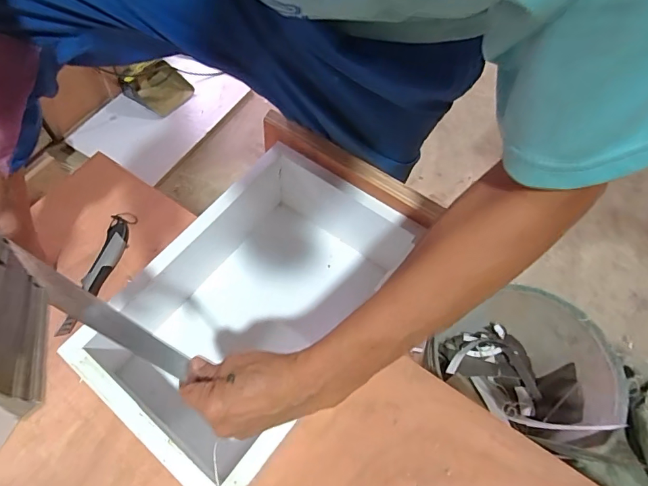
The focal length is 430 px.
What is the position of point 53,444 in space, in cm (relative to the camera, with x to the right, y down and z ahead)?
(-36.8, 27.4, 53.1)

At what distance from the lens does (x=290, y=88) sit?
1.655 feet

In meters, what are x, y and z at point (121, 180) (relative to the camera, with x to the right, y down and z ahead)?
(-0.376, -0.116, 0.753)

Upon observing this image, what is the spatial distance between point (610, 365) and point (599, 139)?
693mm

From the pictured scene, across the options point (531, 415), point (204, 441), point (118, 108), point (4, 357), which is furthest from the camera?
point (118, 108)

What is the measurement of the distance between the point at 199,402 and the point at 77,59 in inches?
14.15

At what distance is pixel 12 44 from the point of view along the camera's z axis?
348 mm

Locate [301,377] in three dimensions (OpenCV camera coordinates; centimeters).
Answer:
(-2.1, 10.8, 34.5)

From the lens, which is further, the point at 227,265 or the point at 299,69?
the point at 227,265

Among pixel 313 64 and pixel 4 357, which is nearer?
pixel 4 357

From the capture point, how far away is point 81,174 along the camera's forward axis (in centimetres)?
75.5

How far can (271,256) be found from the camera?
0.70m

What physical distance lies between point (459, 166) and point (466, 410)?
3.591 feet

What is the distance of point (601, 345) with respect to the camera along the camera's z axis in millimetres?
825

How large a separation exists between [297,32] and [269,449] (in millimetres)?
418

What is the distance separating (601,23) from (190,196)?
118.4 cm

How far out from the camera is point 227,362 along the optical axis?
1.236ft

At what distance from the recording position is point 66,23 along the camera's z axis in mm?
360

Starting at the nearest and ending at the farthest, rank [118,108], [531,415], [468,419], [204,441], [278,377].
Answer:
1. [278,377]
2. [204,441]
3. [468,419]
4. [531,415]
5. [118,108]

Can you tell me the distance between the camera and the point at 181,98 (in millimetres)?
1459

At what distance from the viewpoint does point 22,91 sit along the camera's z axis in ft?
1.22

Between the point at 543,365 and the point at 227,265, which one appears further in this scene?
the point at 543,365

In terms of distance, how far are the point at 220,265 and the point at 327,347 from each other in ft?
1.23
